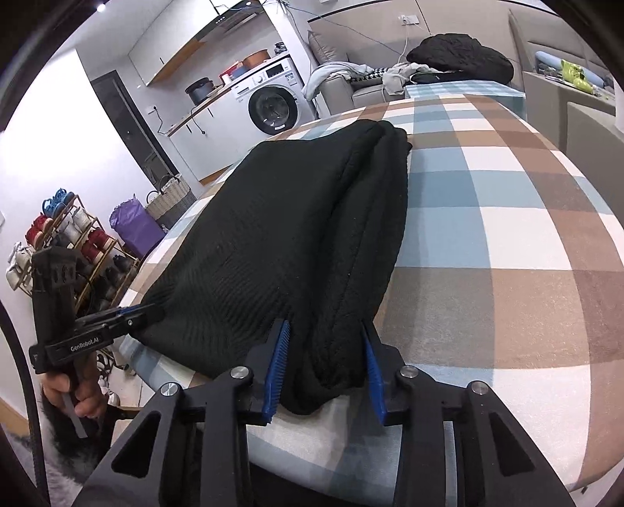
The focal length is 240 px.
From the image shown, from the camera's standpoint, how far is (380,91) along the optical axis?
1.33m

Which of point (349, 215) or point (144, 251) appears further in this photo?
point (144, 251)

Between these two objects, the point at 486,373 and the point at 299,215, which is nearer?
the point at 486,373

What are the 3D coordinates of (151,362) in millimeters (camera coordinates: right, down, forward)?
(-173, 94, 183)

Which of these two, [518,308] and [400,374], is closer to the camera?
[400,374]

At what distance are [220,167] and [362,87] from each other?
1948mm

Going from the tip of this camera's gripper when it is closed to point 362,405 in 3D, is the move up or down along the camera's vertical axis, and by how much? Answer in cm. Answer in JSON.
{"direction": "down", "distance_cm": 3.3}

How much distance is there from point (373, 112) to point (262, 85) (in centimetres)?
189.3

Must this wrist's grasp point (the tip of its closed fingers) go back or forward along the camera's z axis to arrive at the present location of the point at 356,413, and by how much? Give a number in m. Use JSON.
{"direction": "back", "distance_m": 0.024}

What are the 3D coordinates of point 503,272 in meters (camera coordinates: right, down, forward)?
(0.114, 0.002, 0.121)

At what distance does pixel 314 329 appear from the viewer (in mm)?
122

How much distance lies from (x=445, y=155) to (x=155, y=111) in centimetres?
350.8

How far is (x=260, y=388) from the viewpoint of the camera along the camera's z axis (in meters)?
0.07

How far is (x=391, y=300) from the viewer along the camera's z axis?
0.14 meters

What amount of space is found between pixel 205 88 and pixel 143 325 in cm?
291.0

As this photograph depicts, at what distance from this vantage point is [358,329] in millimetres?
115

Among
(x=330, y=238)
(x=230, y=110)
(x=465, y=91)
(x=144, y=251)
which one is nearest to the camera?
(x=330, y=238)

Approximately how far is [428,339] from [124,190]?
2.31m

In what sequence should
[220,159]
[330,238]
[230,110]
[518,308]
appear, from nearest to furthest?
[518,308], [330,238], [230,110], [220,159]

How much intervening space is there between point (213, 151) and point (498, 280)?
3.05m

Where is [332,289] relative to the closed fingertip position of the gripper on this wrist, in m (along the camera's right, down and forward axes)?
(0.004, -0.025, 0.001)

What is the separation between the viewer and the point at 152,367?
0.585 feet

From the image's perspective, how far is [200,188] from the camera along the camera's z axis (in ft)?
9.08

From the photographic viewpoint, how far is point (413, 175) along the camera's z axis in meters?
0.23

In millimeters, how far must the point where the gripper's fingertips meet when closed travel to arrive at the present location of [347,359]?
24

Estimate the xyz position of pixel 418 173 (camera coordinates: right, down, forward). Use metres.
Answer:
(0.101, -0.100, 0.226)

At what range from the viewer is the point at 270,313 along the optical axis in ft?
0.43
